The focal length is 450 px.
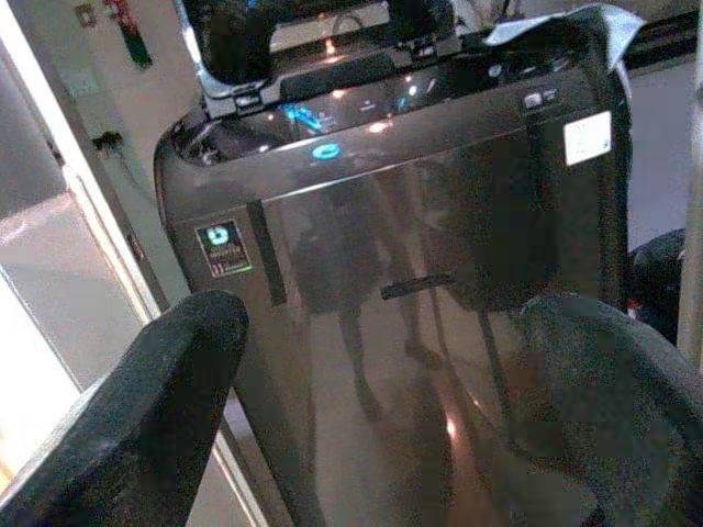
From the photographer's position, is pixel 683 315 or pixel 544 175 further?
pixel 683 315

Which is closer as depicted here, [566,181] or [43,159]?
[43,159]

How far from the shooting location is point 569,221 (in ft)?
1.65

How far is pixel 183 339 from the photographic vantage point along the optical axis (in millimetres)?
72

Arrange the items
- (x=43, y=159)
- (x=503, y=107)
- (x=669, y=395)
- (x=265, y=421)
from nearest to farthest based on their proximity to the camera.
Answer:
1. (x=669, y=395)
2. (x=43, y=159)
3. (x=503, y=107)
4. (x=265, y=421)

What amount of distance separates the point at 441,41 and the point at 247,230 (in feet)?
1.01

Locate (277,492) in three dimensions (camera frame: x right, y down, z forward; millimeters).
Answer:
(-104, 319, 608)

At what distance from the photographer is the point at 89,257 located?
0.40 metres

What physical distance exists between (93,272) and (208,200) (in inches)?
4.96

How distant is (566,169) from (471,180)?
10.8 cm

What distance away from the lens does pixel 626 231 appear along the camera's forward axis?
0.53 m

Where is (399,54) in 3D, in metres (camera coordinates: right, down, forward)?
(0.053, -0.236, 0.514)

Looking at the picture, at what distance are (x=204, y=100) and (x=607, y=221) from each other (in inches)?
18.46

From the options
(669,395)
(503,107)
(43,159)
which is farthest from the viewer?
(503,107)

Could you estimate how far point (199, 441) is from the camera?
0.248 feet

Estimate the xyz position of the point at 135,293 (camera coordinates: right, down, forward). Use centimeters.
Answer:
(-22.0, 3.5, 45.1)

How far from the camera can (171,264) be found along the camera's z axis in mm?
487

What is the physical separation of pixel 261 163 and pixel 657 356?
424 mm

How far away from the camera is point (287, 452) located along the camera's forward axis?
22.83 inches

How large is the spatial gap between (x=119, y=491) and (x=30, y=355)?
33.9 cm

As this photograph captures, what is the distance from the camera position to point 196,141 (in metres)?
0.47

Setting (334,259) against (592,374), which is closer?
(592,374)

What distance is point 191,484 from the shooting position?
0.242ft
